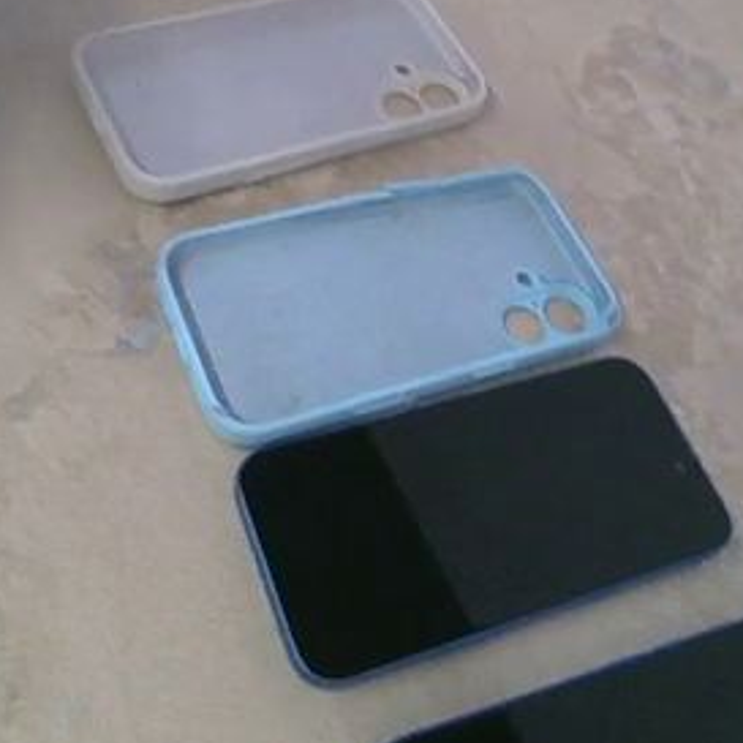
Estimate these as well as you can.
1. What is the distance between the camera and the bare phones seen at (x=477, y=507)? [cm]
31.8 cm
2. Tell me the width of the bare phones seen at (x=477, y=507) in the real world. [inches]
2.7 in
